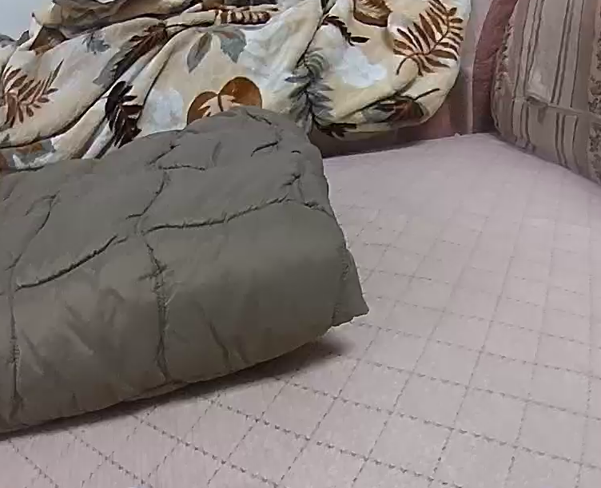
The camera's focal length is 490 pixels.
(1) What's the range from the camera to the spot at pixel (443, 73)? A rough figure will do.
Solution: 67 cm.
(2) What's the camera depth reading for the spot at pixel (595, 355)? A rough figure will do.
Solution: 26 cm.
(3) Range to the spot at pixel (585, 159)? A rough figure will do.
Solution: 55 cm.
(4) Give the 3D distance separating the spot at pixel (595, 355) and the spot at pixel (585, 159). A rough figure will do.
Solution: 39 cm.
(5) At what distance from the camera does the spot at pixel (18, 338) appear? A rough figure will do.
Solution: 25 cm.
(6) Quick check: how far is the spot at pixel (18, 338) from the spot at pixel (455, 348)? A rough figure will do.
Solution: 26 cm.
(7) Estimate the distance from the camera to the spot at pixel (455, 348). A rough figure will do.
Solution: 29 cm.
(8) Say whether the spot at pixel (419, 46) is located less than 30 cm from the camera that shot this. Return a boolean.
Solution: False
